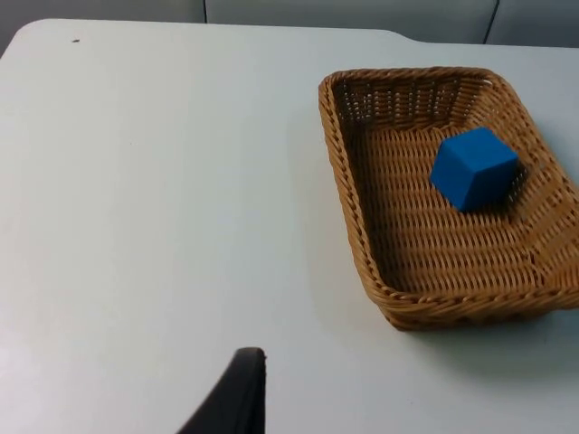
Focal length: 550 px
[INFO] the blue cube at <475, 165> width: 0.079 m
[INFO] dist the blue cube at <475, 165> to the basket at <439, 267>: 0.096 m
[INFO] the basket at <439, 267> distance from lens: 0.493 m
